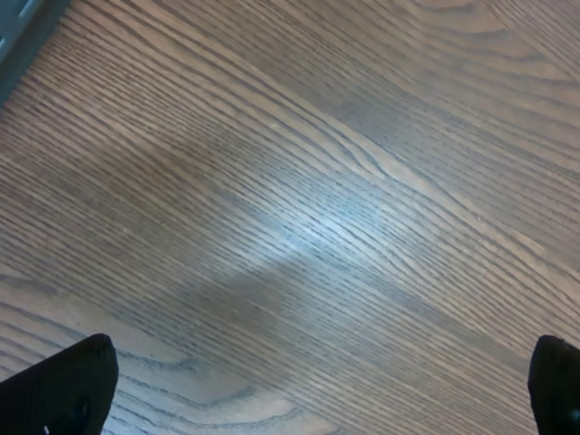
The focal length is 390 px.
Please report the distance between the lens and the point at column 415, row 297.
0.241 m
distance camera the point at column 545, row 35
0.263 m
How far off is the point at column 119, row 358 from the point at column 545, row 35?
0.343 m
Estimate how far from the lens the point at column 119, row 358 is.
0.215 m
please estimate depth for the point at column 210, row 297
0.223 m
From this vantage point, how far off is the point at column 504, row 170?
0.254 m
Let me know whether the point at column 441, row 35 is farther from the camera than 0.1 m. Write 1 for yes and 0 for no.
1
How distant is the point at column 210, row 297 from the point at column 441, row 35?
0.220 m
